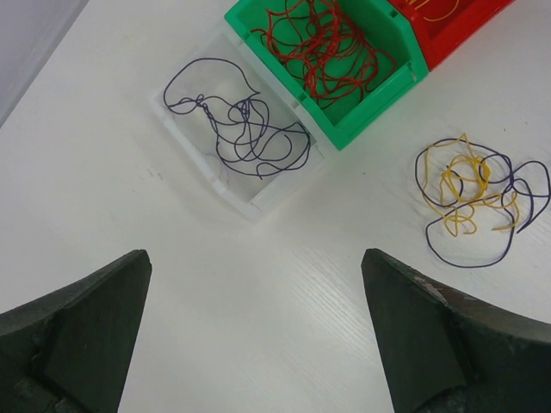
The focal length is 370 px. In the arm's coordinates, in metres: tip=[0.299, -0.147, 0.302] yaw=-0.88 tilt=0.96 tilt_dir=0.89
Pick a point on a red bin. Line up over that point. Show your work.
Red bin: at (445, 21)
Where the gripper would land: (326, 236)
Offset right in the picture ≈ 0.131 m
Offset up in the picture ≈ 0.231 m
Picture right, in the arm's axes = (cos(yaw), sin(yaw)) = (cos(-0.88), sin(-0.88)) = (0.637, -0.771)
Picture up, in the arm's axes = (-sin(yaw), cos(yaw)) = (0.771, 0.637)
Move = offset right × picture right + offset up × picture up = 0.131 × (0.637, -0.771) + 0.231 × (0.771, 0.637) = (0.262, 0.046) m
New position = tip + move = (0.299, -0.147) + (0.262, 0.046) = (0.561, -0.101) m
Distance to move = √(0.262² + 0.046²) = 0.266 m
Lined up to begin with (within 0.02 m)? 0.266 ≥ 0.02, so no
